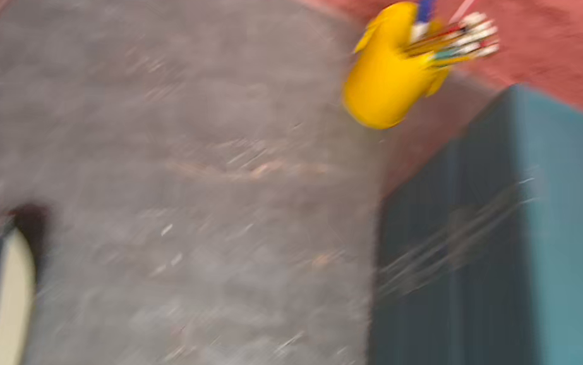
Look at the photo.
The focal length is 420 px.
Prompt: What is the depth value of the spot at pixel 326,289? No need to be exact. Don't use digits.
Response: Forty-four centimetres.

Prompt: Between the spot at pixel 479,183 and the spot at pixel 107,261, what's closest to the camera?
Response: The spot at pixel 479,183.

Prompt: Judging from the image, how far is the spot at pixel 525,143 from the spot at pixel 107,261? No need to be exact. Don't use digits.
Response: Thirty-five centimetres.

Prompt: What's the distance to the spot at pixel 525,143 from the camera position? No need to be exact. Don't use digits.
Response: Twenty-eight centimetres.

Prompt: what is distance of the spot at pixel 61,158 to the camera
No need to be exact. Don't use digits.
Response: Forty-two centimetres.

